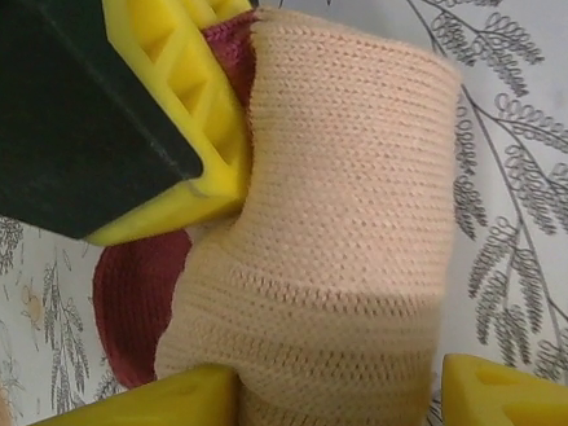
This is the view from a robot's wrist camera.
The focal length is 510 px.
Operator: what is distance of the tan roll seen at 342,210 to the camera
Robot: ~8.2cm
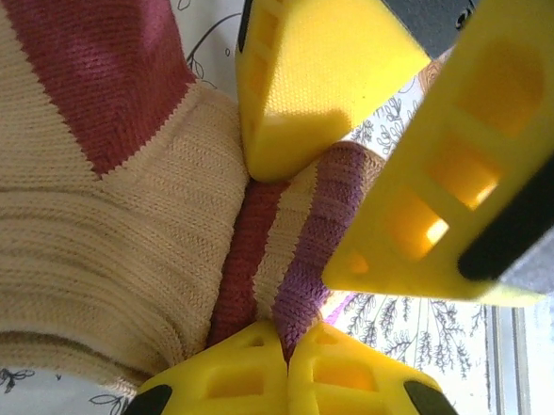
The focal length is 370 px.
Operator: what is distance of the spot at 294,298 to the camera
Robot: ~8.3cm
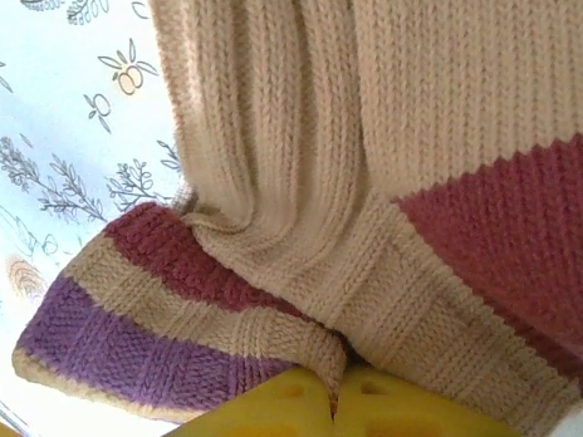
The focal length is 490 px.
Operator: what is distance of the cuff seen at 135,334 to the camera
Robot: ~9.3cm
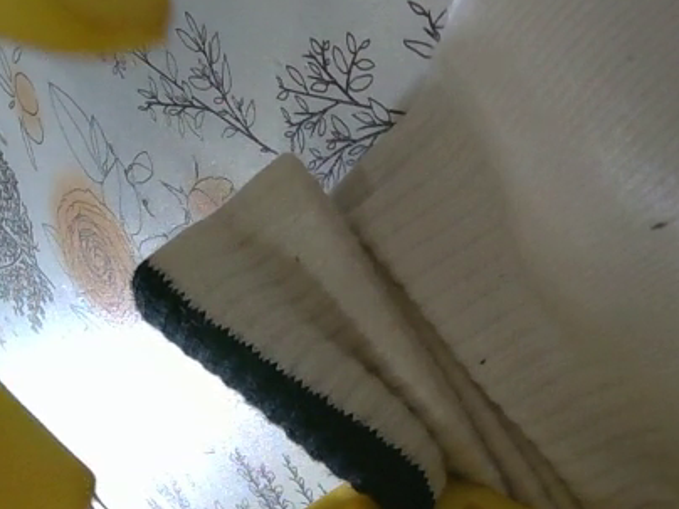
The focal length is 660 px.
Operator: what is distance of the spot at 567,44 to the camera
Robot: ~6.7cm
